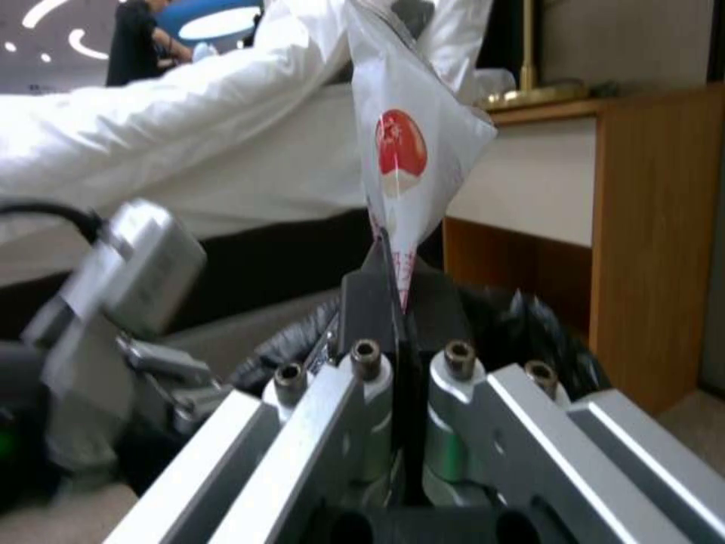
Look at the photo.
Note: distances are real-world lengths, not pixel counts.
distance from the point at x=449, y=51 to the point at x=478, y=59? roughly 13.3 cm
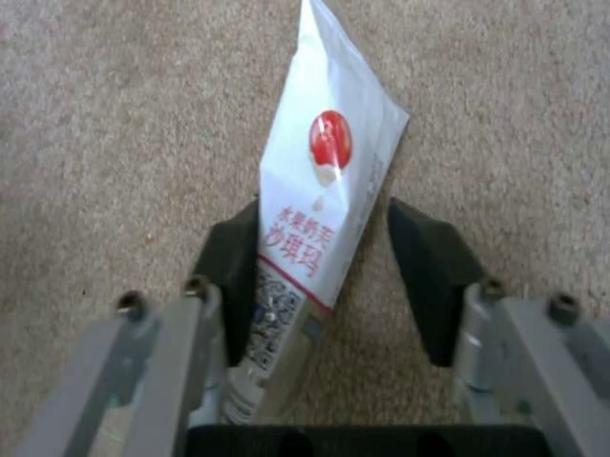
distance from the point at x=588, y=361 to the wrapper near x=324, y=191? roughly 7.4 cm
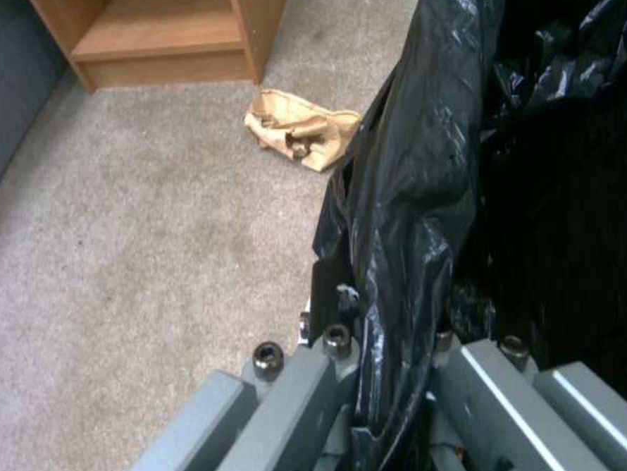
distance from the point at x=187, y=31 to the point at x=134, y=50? roughly 10.5 cm
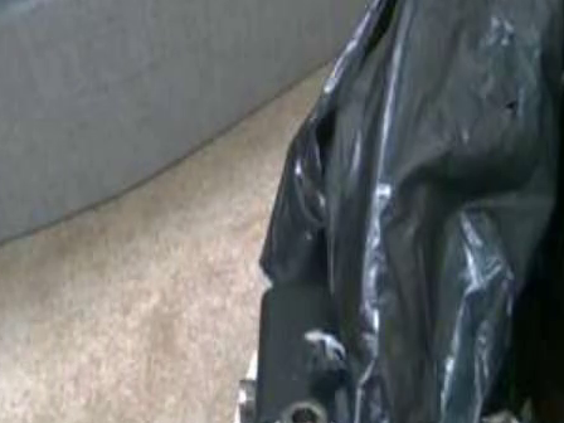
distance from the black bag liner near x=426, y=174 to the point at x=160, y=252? roughly 48.2 cm
